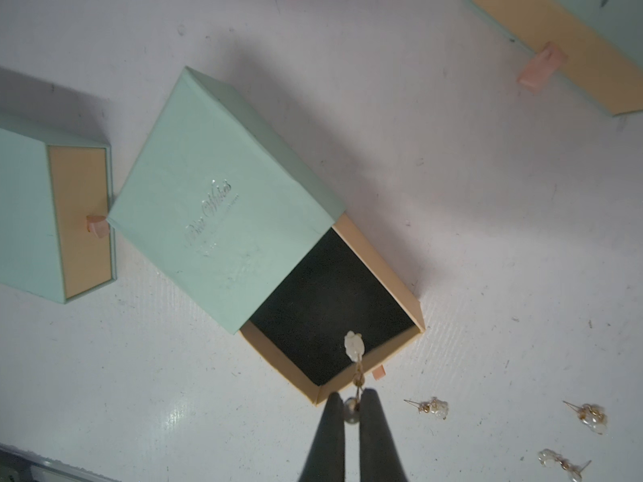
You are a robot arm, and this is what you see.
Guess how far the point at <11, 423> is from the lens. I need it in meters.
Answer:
Around 0.269 meters.
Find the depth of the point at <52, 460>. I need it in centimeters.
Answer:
Looks like 27.7 centimeters.
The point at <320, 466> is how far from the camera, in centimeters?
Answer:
Approximately 5.9 centimeters.
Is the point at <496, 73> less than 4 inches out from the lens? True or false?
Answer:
false
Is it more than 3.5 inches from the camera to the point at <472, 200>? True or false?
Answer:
true
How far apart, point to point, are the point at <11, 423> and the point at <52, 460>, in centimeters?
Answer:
Somewhere around 5.3 centimeters.
